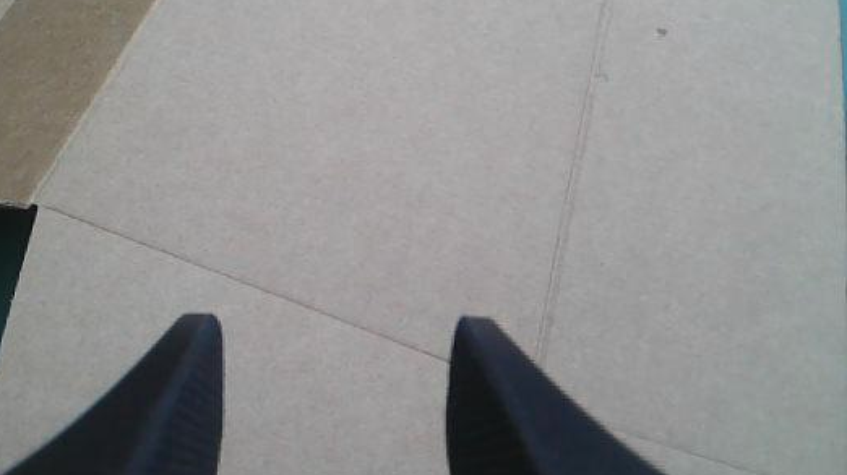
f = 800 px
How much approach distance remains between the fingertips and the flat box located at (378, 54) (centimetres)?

25.2 cm

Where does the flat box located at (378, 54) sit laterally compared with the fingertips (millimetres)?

right by 22 mm

